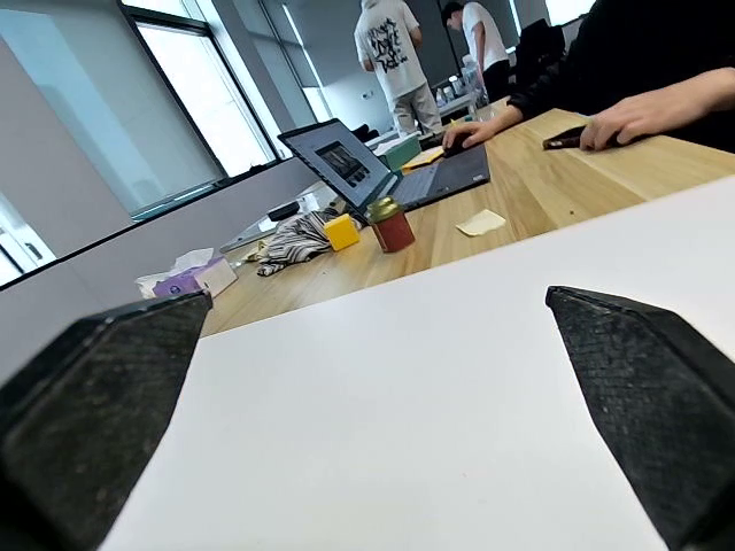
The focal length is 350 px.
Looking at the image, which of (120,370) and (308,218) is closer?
(120,370)

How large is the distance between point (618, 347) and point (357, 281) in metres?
0.399

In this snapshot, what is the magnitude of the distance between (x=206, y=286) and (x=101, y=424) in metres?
0.702

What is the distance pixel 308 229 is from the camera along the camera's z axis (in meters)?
0.720

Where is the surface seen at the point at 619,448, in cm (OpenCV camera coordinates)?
(5.1, 3.3, 7.2)

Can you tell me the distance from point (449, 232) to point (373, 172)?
49.0cm

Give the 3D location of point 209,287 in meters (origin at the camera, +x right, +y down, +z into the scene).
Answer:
(-0.327, -0.004, 0.699)

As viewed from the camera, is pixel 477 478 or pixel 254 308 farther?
pixel 254 308

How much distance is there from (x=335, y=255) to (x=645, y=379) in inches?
22.29

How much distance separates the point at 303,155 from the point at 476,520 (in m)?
0.701

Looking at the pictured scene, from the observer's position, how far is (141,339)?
0.226ft

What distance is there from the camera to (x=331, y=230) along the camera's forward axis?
62.3cm

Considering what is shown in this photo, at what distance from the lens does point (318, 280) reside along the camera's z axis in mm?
531

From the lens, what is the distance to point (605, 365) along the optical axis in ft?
0.244

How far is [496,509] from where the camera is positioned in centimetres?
15.0

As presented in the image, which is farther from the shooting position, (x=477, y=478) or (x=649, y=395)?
(x=477, y=478)

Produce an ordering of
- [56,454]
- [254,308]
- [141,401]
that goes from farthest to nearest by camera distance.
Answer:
[254,308] → [141,401] → [56,454]

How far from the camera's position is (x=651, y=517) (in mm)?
64

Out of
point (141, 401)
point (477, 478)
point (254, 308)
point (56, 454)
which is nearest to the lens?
point (56, 454)

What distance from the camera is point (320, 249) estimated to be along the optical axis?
65.5 centimetres

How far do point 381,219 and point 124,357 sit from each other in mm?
437

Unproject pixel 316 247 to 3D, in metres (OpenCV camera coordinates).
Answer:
(-0.106, -0.080, 0.655)

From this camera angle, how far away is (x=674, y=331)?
0.061 metres
